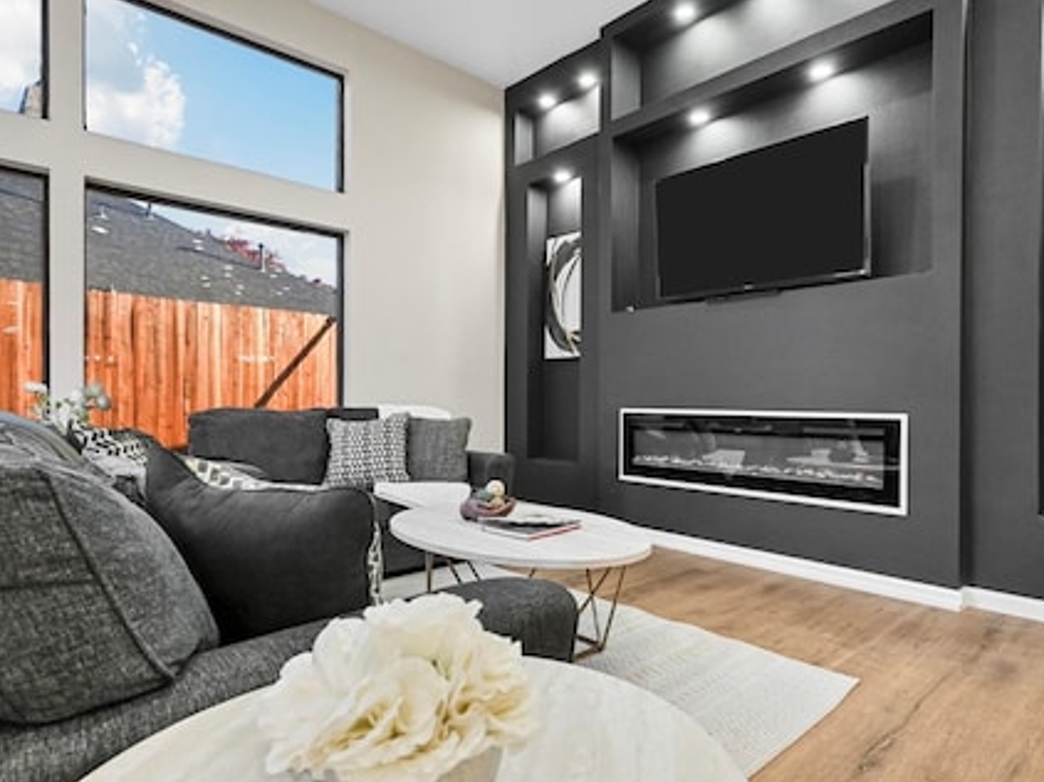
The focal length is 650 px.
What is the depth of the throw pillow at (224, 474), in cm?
140.0
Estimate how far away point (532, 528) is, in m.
2.27
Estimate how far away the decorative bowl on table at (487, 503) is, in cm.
243.8
